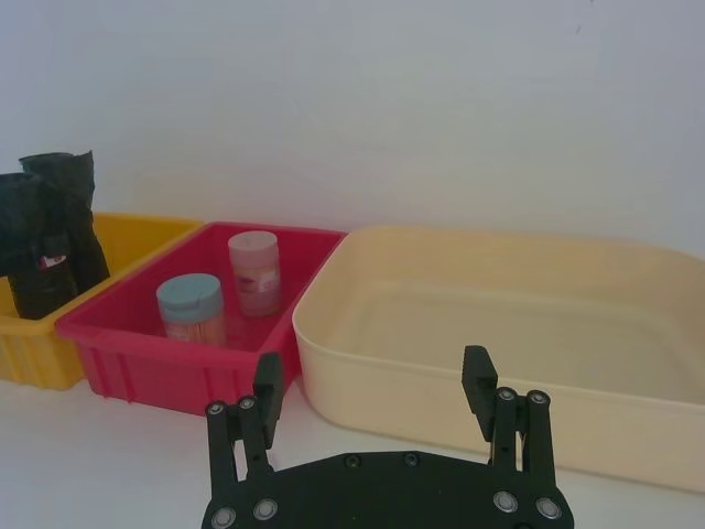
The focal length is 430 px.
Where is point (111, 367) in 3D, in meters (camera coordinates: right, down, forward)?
(-0.186, 0.079, 0.329)

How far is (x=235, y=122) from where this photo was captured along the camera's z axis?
1.724ft

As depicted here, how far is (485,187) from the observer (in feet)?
1.56

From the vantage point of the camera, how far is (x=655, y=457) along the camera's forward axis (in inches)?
10.42

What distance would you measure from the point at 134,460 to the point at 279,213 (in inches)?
13.26

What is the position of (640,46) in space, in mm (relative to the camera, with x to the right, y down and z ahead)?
(254, -194, 381)

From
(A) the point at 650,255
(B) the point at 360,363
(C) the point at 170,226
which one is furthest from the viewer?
(C) the point at 170,226

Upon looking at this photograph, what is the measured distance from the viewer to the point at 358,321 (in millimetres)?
453

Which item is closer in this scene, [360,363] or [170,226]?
[360,363]

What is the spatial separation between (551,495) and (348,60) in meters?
0.45

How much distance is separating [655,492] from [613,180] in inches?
11.33

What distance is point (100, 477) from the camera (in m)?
0.29

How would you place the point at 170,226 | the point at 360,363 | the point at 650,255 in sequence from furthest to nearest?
the point at 170,226, the point at 650,255, the point at 360,363

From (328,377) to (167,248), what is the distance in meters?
0.26

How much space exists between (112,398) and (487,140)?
42.5 cm

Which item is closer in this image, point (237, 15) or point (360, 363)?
point (360, 363)

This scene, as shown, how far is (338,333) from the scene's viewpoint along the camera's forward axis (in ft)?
1.40

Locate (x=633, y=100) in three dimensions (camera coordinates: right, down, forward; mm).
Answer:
(260, -153, 399)

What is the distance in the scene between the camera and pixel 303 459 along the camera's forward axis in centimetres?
30.0

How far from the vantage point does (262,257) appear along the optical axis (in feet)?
1.40

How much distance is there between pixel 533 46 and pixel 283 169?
30.1 cm

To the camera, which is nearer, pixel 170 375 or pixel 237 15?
pixel 170 375

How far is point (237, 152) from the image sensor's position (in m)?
0.54
